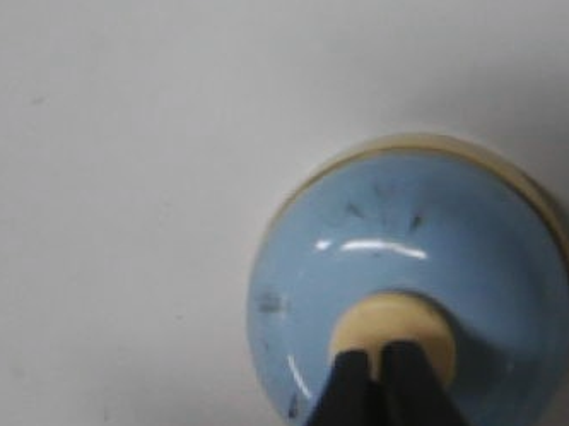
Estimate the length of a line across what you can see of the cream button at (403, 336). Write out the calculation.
True size ≈ 1.8 cm
Edges: (334, 330), (454, 341)
Size in the image = √((454 − 334)² + (341 − 330)²) = 121 px
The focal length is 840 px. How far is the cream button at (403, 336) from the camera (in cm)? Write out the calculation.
Distance from the camera = focal length × true size / size in the image = 840 × 1.8 / 121 = 12.5 cm
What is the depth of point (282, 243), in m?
0.144
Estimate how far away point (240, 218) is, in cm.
17.4
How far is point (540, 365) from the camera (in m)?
0.142
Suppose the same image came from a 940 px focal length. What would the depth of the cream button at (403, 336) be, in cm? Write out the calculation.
Distance from the camera = focal length × true size / size in the image = 940 × 1.8 / 121 = 14.0 cm
